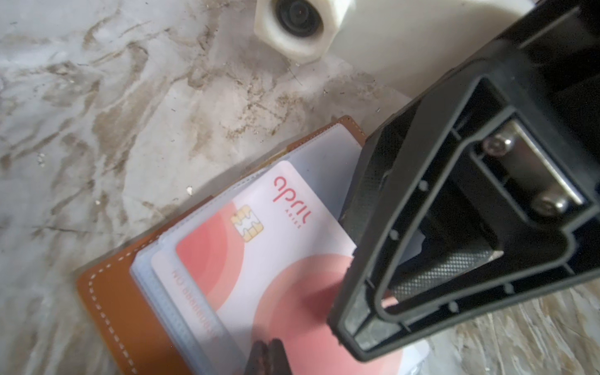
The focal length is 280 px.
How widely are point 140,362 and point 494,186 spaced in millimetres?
122

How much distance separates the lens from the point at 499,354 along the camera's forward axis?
0.501 feet

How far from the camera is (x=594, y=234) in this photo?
0.085 metres

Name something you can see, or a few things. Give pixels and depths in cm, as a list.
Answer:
- holder (114, 313): 8.8 cm
- half-drawn white card (274, 257): 10.3 cm
- white printed housing (298, 16): 11.0 cm

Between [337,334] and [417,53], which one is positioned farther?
[417,53]

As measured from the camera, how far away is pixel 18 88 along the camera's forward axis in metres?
0.109

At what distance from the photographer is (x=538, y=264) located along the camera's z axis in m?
0.084

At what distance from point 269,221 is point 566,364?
0.609 feet

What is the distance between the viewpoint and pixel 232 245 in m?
0.101

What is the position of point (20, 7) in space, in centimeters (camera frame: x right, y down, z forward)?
(-13.5, -8.2, 12.4)

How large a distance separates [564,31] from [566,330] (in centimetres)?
17.3

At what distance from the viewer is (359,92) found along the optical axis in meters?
0.196

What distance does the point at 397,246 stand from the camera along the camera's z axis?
0.082 metres

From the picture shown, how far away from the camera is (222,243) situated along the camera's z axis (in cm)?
10.1

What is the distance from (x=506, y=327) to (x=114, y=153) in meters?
0.213

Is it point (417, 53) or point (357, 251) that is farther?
point (417, 53)

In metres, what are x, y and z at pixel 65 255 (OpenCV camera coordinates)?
(-0.086, 0.023, 0.092)

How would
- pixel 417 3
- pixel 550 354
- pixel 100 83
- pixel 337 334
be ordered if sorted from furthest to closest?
pixel 550 354
pixel 100 83
pixel 417 3
pixel 337 334
